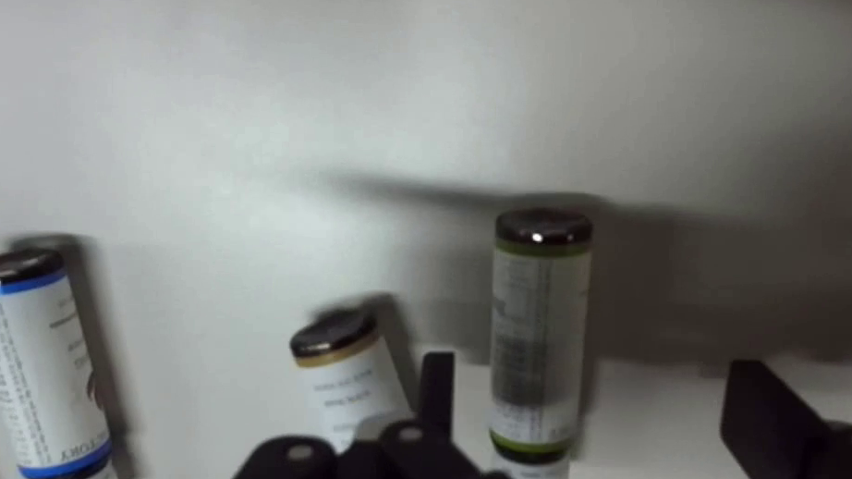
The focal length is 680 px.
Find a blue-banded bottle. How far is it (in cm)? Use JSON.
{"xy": [37, 377], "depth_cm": 18.4}
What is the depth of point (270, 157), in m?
0.178
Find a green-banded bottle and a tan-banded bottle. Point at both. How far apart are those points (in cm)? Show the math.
Green-banded bottle: at (541, 340), depth ≈ 16.9 cm
Tan-banded bottle: at (346, 386), depth ≈ 18.1 cm
Gap in the image plane ≈ 5.2 cm
Depth gap = 18.1 − 16.9 = 1.2 cm
Distance = √(gap in the image plane² + depth gap²) = √(5.2² + 1.2²) = 5.3 cm
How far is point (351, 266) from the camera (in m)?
0.187
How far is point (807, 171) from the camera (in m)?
0.172
